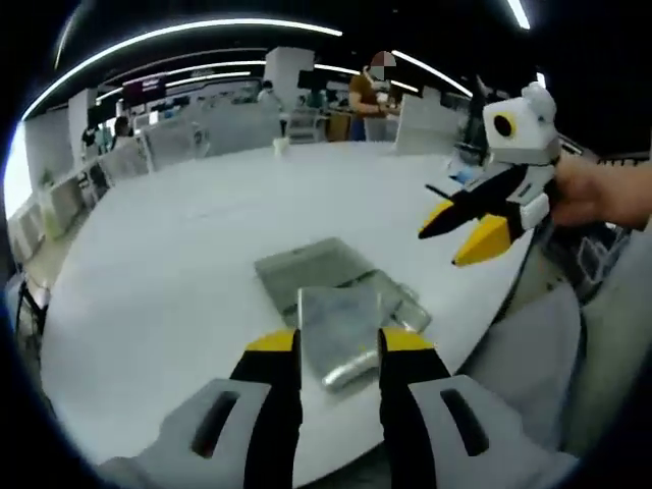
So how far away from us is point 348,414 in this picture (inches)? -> 7.3 in
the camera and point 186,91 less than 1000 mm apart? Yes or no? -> no
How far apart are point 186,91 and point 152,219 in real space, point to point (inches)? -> 197.9 in
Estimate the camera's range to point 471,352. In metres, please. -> 0.252 m
